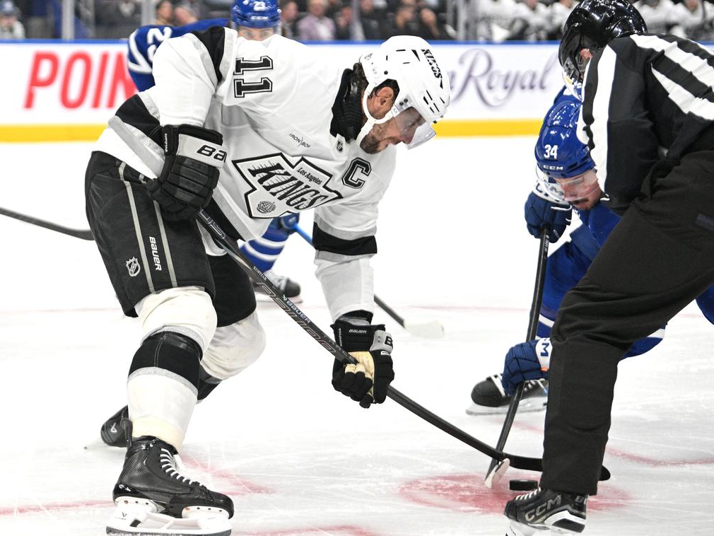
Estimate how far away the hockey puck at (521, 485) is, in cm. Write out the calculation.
Edges: (508, 485), (537, 485)
Physical size ≈ 6.4 cm
Apparent size = 537 − 508 = 29 px
Focal length ≈ 2270 px
Distance = focal length × physical size / apparent size = 2270 × 6.4 / 29 = 501.0 cm
